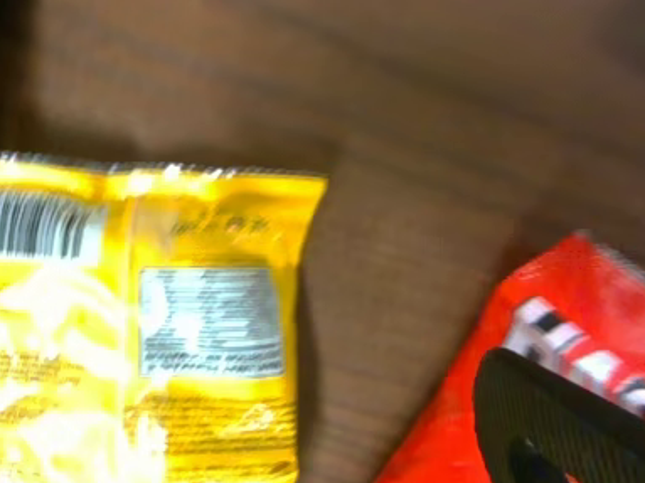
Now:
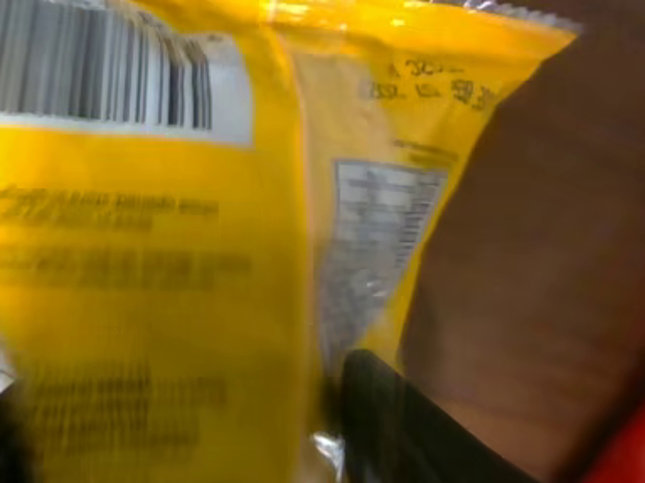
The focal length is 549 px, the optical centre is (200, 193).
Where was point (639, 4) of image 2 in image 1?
[423, 64]
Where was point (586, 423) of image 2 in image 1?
[426, 380]
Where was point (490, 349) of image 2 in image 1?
[344, 322]
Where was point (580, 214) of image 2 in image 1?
[400, 218]
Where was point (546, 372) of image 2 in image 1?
[389, 340]
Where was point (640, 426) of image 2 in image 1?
[451, 375]
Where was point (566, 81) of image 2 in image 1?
[377, 122]
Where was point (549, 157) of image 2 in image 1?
[371, 177]
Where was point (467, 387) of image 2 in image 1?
[329, 353]
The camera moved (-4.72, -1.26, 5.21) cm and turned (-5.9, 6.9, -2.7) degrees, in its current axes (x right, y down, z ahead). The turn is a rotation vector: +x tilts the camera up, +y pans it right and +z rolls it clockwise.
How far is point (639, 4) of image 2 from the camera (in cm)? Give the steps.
In image 1: (423, 64)
Lens distortion: small
With the camera's turn undone = (423, 64) rotated by (5.9, -6.9, 2.7) degrees = (361, 18)
Shift in x = 361 - 639 = -278 px
Pixels from centre = 361 - 200 = 161 px
Depth = (focal length * move right - pixels from centre * move ahead) / shift = (549 * (-4.72) - 161 * 5.21) / (-278) = (-2591.28 - 838.81) / (-278) = -3430.09 / (-278) = 12.3 cm
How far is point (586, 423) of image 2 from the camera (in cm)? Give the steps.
In image 1: (426, 380)
Lens distortion: small
With the camera's turn undone = (426, 380) rotated by (5.9, -6.9, 2.7) degrees = (340, 321)
Shift in x = 340 - 586 = -246 px
Pixels from centre = 340 - 200 = 140 px
Depth = (focal length * move right - pixels from centre * move ahead) / shift = (549 * (-4.72) - 140 * 5.21) / (-246) = (-2591.28 - 729.4) / (-246) = -3320.68 / (-246) = 13.5 cm
